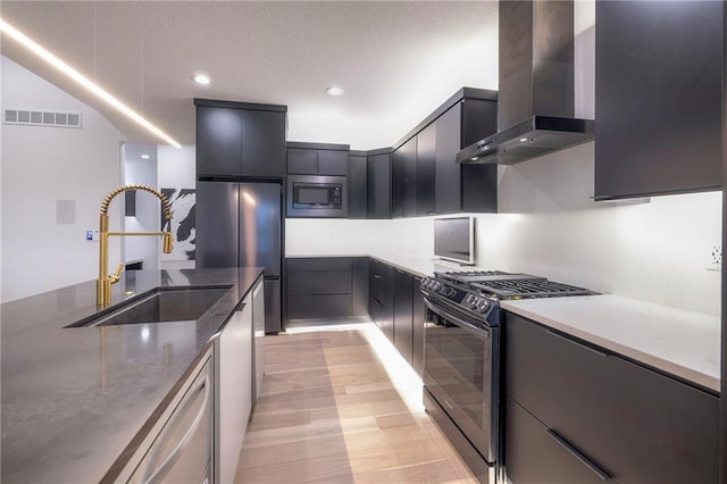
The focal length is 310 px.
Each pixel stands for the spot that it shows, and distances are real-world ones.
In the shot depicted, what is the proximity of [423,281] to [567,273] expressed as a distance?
88 centimetres

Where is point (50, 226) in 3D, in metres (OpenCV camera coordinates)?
(-4.24, -0.21, 4.27)

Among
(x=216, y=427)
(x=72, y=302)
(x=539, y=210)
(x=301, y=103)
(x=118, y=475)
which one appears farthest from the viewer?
(x=301, y=103)

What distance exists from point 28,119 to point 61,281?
219 centimetres

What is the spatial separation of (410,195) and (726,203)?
280 centimetres

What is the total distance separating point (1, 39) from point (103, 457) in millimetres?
3718

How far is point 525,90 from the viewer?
182cm

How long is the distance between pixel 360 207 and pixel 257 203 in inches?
56.0

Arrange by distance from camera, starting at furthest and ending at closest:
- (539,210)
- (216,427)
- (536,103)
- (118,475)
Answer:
(539,210) → (536,103) → (216,427) → (118,475)

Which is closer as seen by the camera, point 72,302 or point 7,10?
point 72,302

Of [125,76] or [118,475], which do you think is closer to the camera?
[118,475]

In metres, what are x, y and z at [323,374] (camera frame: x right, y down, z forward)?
(-0.35, 1.16, 2.76)

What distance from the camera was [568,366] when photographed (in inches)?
45.7

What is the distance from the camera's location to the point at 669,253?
1.34m

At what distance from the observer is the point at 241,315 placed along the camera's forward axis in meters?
1.59

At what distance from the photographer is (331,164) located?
13.8 feet

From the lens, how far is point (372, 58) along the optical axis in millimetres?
2820

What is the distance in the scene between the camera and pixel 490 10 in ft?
7.22

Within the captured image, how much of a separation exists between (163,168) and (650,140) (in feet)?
21.4

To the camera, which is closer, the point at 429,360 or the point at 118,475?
the point at 118,475

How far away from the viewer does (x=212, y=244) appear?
3.62 metres

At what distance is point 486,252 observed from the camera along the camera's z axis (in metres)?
2.65

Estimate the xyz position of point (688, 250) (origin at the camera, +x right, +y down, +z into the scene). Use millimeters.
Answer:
(1311, 34, 1268)
